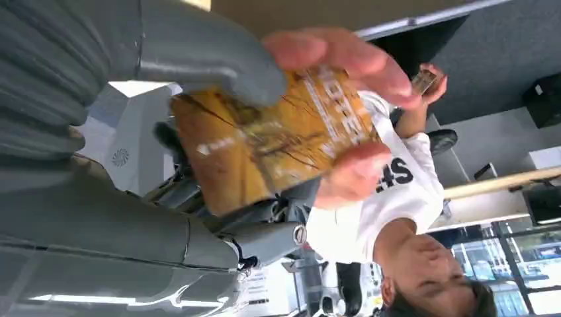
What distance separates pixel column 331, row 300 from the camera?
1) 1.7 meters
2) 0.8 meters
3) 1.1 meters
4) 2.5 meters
1
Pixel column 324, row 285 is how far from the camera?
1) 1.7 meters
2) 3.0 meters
1
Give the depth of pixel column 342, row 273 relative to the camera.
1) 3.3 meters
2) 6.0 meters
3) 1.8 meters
3
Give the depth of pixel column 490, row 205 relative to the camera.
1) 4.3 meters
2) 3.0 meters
2
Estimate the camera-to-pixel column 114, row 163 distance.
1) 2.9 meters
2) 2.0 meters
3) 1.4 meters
3
